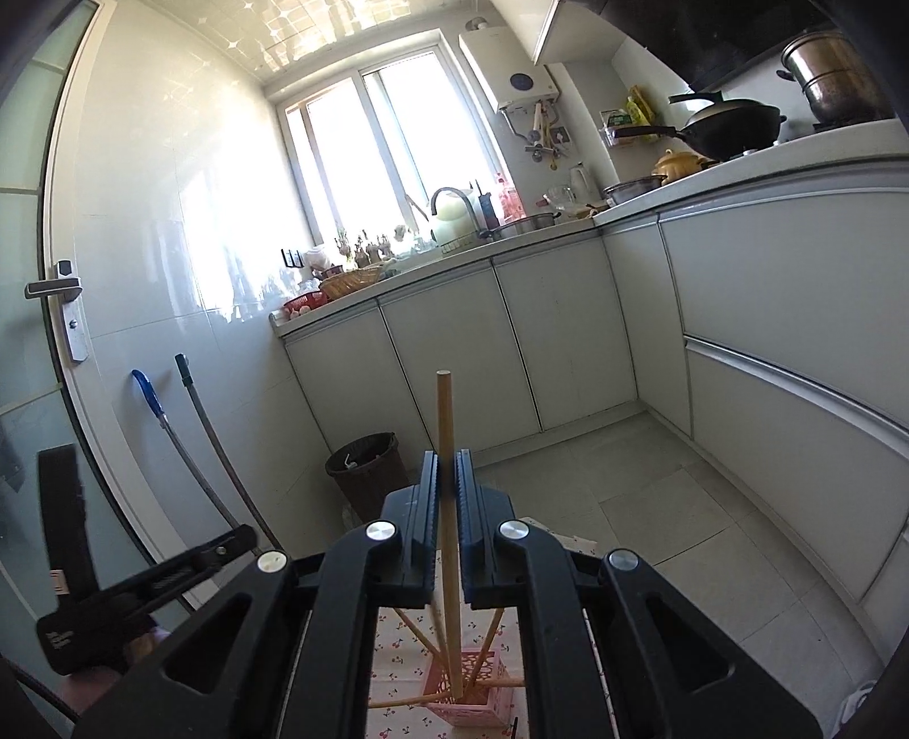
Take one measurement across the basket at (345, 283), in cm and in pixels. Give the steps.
Physical size ≈ 23.9 cm
Edges: (323, 292), (381, 267)
Size in pixels = √((381 - 323)² + (292 - 267)²) = 63 px
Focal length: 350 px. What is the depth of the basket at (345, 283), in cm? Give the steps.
Distance from the camera = focal length · physical size / size in pixels = 350 · 23.9 / 63 = 132.8 cm
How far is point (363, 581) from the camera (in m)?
0.060
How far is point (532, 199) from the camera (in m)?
1.490
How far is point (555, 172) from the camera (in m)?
1.444
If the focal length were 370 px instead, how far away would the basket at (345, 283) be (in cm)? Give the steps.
Distance from the camera = focal length · physical size / size in pixels = 370 · 23.9 / 63 = 140.4 cm
